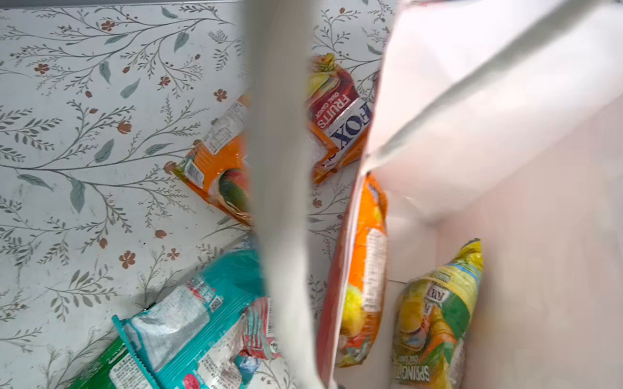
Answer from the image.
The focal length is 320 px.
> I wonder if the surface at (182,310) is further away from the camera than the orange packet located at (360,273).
Yes
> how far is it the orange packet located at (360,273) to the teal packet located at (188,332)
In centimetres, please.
roughly 17.3 cm
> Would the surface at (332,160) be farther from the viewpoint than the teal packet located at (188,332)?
Yes
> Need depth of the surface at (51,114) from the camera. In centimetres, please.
The camera is 39.9 cm from the surface at (51,114).
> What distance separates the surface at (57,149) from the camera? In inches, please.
15.1 in from the camera.
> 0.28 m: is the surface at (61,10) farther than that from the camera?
Yes
